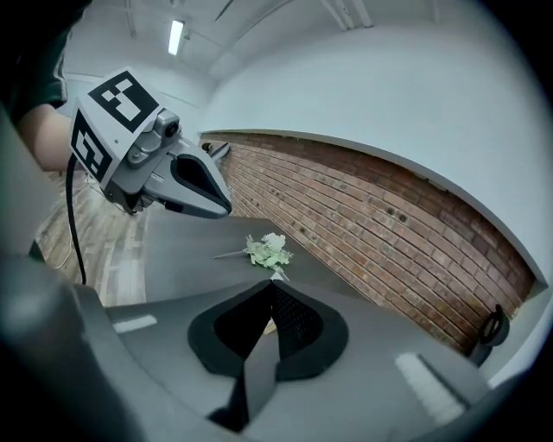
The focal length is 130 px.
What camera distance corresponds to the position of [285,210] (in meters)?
0.982

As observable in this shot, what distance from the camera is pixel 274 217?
1051mm

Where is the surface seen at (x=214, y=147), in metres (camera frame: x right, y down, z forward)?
(-1.157, -1.338, 2.206)

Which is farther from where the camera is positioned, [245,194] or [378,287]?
[245,194]

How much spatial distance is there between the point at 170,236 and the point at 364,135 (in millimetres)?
969

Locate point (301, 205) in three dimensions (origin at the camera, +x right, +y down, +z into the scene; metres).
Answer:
(0.185, -0.076, 0.890)

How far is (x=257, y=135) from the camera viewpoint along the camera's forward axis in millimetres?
1312

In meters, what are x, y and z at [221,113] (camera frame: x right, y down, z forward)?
(-0.959, -1.857, 1.889)

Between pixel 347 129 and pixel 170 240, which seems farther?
pixel 347 129

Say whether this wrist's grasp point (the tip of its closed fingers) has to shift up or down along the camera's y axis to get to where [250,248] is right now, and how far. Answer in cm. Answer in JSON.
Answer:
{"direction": "down", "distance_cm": 7.1}

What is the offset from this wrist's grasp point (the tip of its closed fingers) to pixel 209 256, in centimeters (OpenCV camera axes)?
(-22.5, 8.9, 31.8)

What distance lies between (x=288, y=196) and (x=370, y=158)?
1.962 feet

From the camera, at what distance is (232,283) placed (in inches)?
14.45

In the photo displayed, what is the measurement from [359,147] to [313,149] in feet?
1.129

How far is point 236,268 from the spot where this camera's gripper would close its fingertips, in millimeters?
374

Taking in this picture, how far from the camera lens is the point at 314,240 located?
80.2cm

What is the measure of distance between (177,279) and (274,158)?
1.101m

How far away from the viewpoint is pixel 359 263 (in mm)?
610

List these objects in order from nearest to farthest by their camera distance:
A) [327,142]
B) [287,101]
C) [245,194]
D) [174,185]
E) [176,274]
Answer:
[174,185] < [176,274] < [327,142] < [287,101] < [245,194]

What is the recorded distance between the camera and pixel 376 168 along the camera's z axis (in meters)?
0.583

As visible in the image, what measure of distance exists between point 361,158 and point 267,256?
0.736m

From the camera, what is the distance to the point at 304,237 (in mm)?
853

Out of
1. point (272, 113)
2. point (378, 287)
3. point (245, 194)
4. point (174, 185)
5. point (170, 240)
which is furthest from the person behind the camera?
point (245, 194)

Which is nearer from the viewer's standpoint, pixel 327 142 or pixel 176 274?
pixel 176 274

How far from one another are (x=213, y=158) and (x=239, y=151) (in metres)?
0.402

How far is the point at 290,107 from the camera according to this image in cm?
84.3

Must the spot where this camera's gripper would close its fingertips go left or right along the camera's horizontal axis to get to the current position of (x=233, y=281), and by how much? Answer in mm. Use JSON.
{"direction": "left", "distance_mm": 123}
